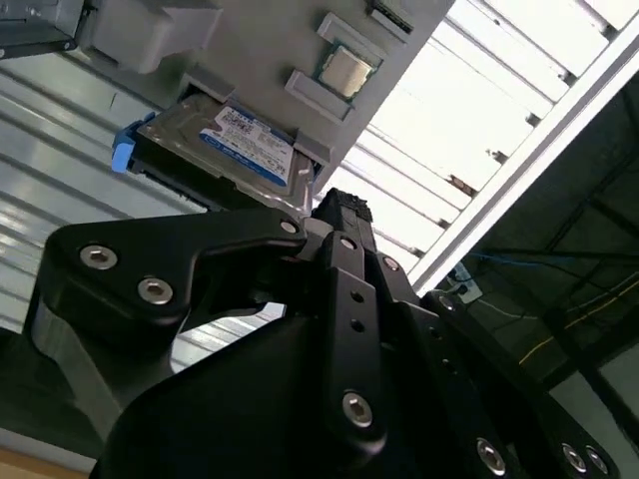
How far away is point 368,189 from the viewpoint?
1.227 feet

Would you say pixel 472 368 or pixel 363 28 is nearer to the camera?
pixel 472 368

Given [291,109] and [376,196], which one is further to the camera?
[376,196]

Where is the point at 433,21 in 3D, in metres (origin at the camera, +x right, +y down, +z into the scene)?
(0.088, -0.164, 0.297)

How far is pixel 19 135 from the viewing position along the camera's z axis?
34.9cm

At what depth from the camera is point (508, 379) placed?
0.095 meters

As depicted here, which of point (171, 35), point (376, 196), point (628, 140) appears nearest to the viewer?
point (171, 35)

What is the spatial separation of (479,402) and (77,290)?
0.253ft

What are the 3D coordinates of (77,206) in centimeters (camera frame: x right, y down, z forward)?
(-23.4, -3.1, 38.3)

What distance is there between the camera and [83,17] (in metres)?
0.300

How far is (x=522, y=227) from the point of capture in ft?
4.257

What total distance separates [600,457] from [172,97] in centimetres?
34.6

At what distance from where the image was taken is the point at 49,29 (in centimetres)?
28.5

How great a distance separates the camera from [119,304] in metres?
0.067

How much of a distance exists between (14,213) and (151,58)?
11.94 inches

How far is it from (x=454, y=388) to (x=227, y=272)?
0.058 meters

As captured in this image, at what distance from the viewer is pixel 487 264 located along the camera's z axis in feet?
4.497
